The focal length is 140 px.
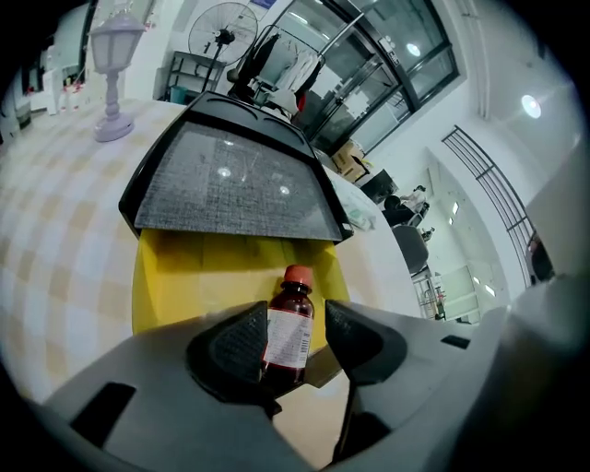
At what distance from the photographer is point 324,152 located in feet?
11.732

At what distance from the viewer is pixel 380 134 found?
317.8 centimetres

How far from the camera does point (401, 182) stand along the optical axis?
186.95 inches

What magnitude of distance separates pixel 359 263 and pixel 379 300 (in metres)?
0.107

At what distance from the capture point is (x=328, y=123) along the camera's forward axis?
110.51 inches

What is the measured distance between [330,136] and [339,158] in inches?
24.49

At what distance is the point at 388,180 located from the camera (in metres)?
3.361

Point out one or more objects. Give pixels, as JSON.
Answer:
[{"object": "small brown bottle", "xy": [289, 329]}, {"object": "yellow box", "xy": [202, 276]}]

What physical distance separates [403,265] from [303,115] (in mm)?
3521

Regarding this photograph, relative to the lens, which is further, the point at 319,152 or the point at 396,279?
the point at 319,152

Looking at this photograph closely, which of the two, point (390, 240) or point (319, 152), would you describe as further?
point (319, 152)

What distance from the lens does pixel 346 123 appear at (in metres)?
2.817

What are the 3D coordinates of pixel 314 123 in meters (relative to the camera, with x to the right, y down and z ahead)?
(0.437, -2.655, 2.790)

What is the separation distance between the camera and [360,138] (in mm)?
3285

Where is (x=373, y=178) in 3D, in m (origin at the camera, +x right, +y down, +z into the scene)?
(2.320, -1.696, 3.690)

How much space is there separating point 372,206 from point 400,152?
15.571 feet

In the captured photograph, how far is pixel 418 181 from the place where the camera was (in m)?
4.741
